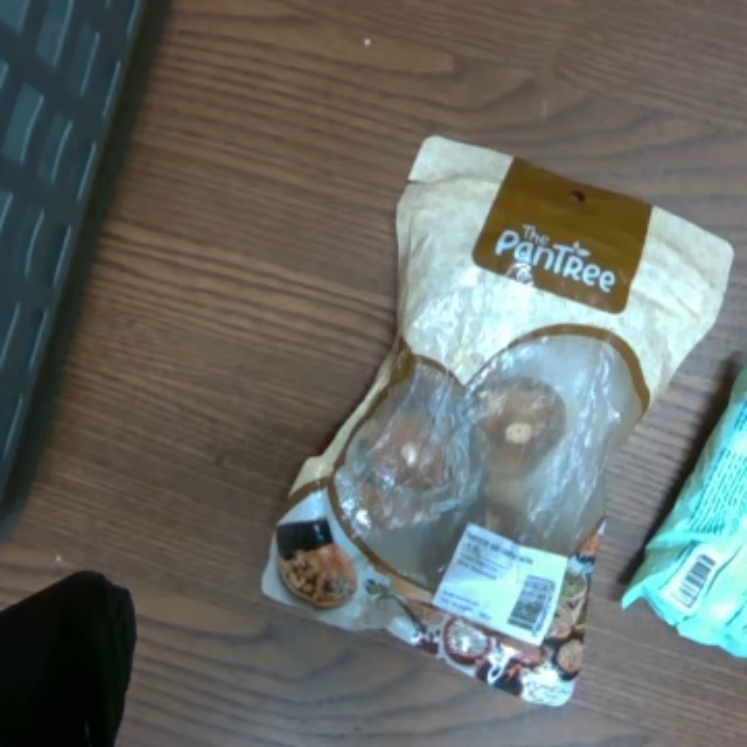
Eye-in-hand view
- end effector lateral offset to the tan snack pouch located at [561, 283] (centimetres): 4.9 right
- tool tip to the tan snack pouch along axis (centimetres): 20.4
